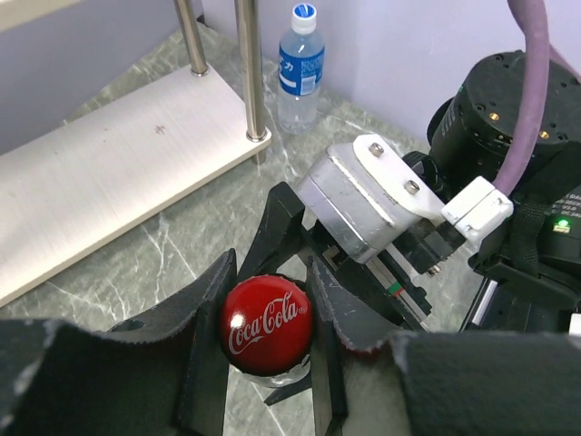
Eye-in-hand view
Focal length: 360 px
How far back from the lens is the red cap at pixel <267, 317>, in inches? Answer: About 3.9 inches.
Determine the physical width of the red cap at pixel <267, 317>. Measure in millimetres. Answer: About 26 millimetres.
